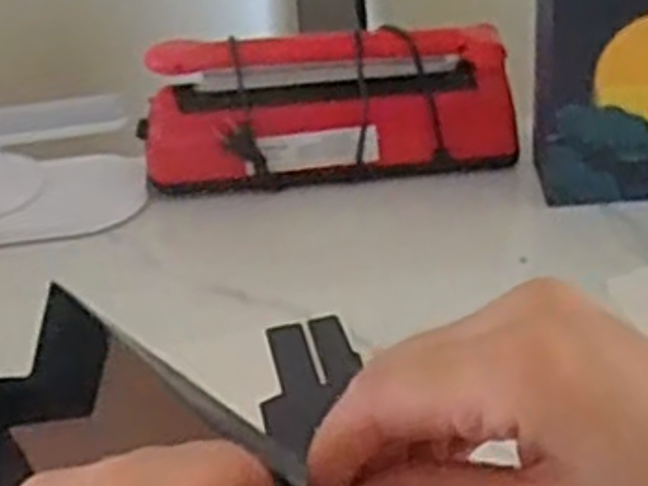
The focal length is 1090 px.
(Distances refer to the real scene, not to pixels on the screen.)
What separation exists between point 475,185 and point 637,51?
0.180 metres

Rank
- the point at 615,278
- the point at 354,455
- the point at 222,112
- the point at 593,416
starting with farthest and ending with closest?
the point at 222,112, the point at 615,278, the point at 354,455, the point at 593,416

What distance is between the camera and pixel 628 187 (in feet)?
2.691

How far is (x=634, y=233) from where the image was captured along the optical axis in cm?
78.9

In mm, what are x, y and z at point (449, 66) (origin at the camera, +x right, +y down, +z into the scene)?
(98, -138, 845)

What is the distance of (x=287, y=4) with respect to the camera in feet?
3.867

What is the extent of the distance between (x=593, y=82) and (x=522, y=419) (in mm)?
559

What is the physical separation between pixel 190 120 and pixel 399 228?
19.5 cm

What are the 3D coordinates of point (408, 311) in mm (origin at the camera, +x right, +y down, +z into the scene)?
(71, 58, 919)

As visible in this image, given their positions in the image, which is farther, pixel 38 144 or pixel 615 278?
pixel 38 144

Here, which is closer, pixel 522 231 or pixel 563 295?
pixel 563 295

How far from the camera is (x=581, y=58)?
0.774 metres

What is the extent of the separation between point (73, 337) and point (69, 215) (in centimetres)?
51.6

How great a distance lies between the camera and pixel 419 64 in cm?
83.5

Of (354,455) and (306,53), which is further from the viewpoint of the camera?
(306,53)

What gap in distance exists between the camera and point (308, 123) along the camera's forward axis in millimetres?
844

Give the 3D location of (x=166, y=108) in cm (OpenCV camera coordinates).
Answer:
(-12.4, -10.5, 85.4)

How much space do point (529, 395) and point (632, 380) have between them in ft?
0.081

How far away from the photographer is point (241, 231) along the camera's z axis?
2.921ft

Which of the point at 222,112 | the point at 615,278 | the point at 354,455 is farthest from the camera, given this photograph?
the point at 222,112

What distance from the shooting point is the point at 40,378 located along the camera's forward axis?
0.372m

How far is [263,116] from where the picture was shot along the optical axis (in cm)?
83.9

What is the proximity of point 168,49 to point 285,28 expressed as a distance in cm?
36.8
